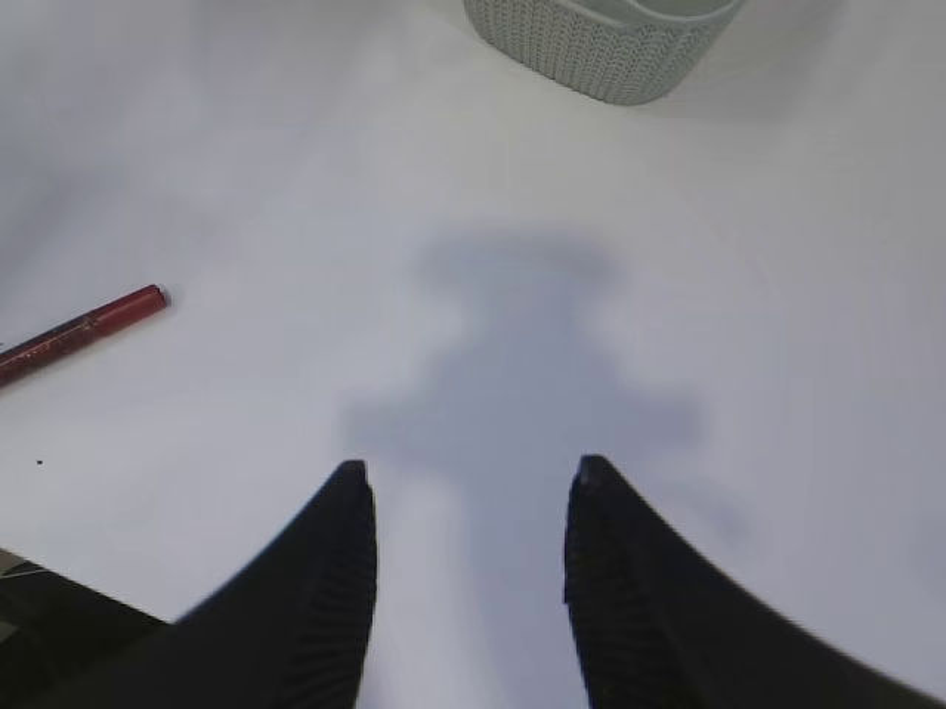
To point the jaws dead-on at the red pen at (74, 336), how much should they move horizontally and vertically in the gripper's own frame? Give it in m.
You'd move 0.183 m to the left and 0.074 m down.

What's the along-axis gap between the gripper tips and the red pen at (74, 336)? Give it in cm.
Roughly 22.0 cm ahead of the tips.

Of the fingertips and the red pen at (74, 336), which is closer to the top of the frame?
The red pen at (74, 336) is nearer the top of the frame than the fingertips.

